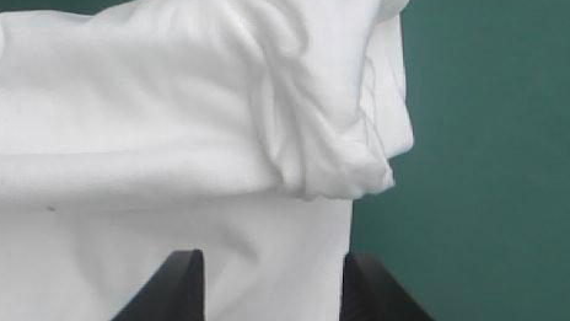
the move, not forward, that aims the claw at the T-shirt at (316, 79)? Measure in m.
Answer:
Right: 0.012m / up: 0.031m.
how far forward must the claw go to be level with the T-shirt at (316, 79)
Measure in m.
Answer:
0.051m.
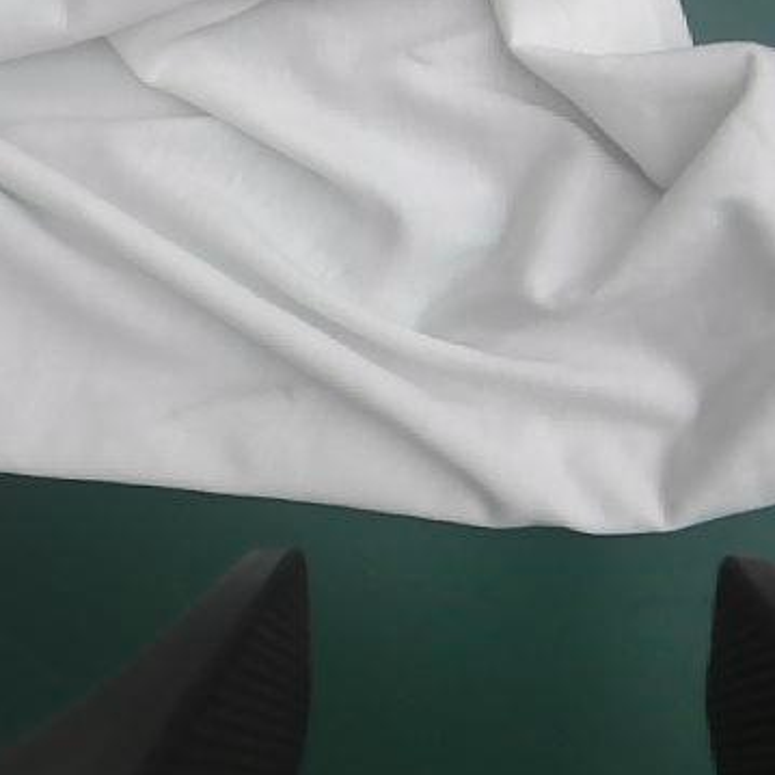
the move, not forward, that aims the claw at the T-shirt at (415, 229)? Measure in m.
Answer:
Left: 0.023m / up: 0.006m.
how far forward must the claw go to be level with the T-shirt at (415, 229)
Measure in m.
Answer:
0.165m.
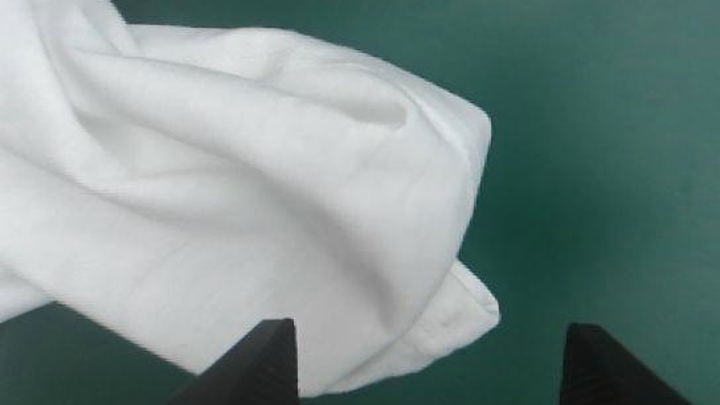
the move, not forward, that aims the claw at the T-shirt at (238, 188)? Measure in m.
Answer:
Left: 0.047m / up: 0.018m.
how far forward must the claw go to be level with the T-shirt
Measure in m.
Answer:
0.049m.
